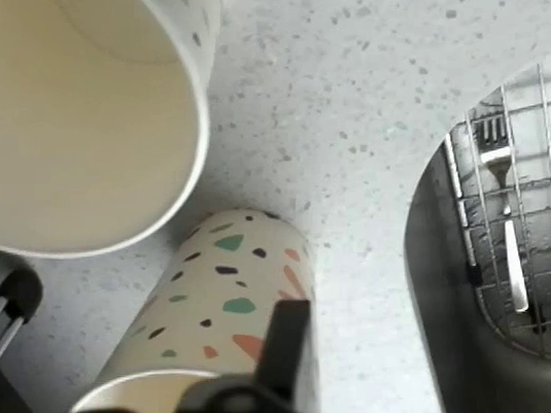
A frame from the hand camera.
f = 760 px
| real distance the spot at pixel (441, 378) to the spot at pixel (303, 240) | 130mm |
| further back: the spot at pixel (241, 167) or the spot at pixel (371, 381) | the spot at pixel (371, 381) |
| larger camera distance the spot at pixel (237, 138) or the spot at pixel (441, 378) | the spot at pixel (441, 378) |
